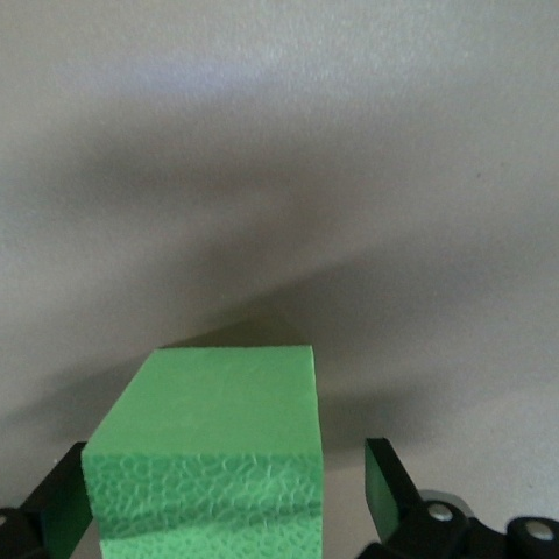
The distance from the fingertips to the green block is five centimetres.
